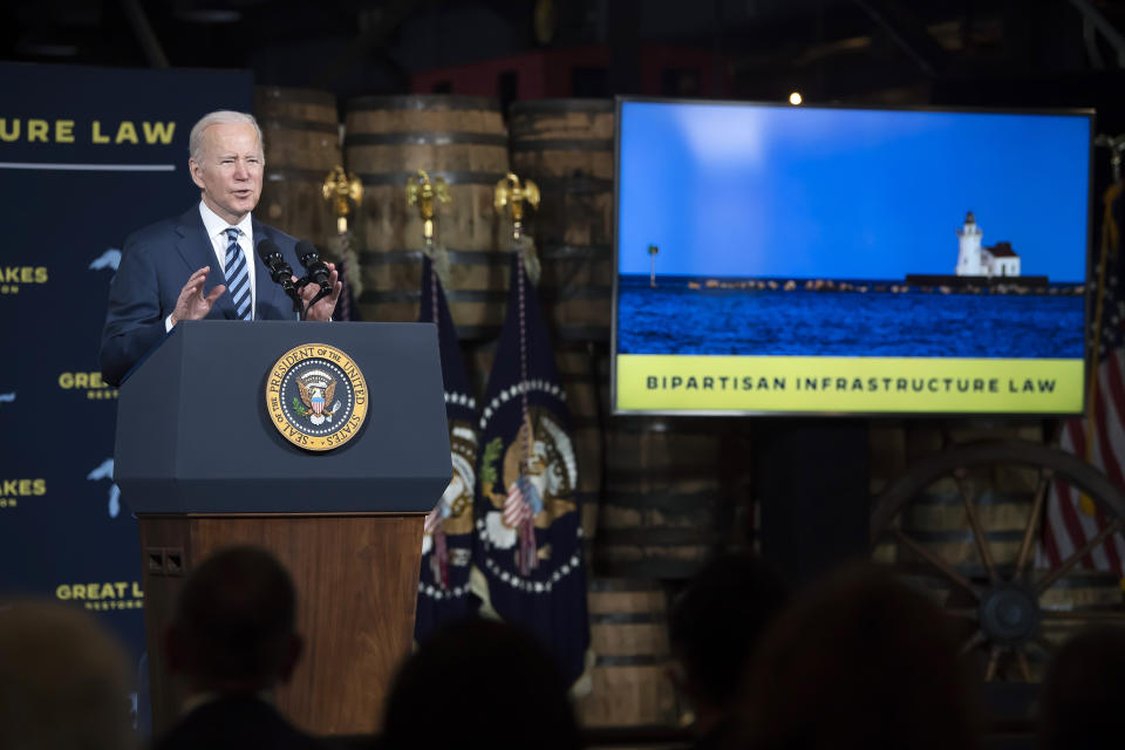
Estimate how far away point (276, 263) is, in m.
6.109
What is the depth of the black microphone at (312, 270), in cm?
616.4
